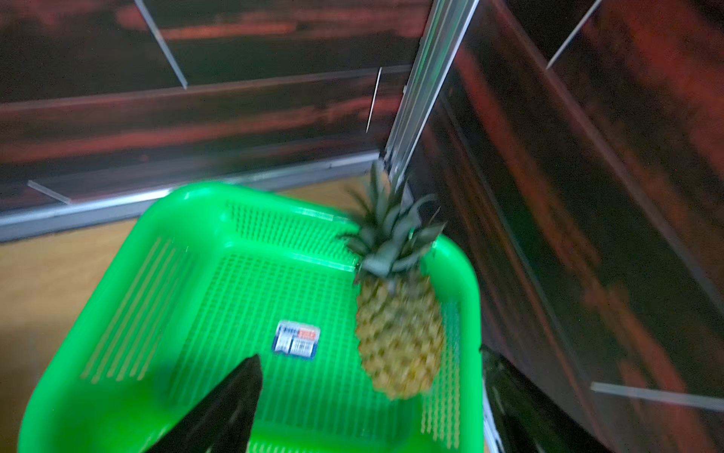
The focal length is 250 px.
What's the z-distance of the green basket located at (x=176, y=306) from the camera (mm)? 299 millimeters
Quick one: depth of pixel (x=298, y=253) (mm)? 355 millimeters
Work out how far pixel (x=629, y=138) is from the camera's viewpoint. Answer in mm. 168 millimeters
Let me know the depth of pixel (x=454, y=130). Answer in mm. 328 millimeters
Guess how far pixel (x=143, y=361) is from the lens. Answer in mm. 268 millimeters
